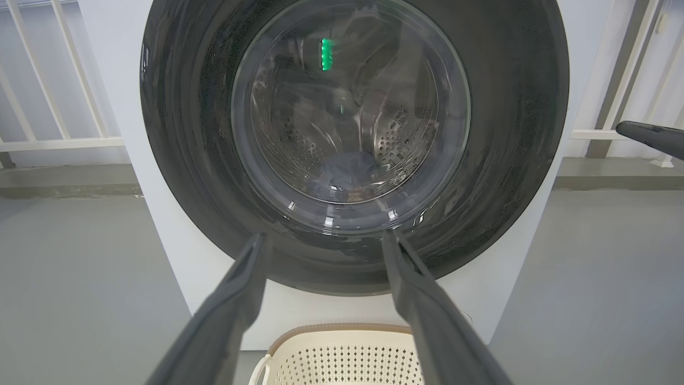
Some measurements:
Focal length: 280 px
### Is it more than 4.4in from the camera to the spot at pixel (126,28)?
yep

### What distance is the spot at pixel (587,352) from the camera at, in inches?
21.1in

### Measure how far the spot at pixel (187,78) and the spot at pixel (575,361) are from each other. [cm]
79.3cm

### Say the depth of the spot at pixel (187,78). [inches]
11.4in

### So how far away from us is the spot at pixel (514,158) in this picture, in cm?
31.9cm

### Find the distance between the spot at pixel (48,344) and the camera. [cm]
55.1cm

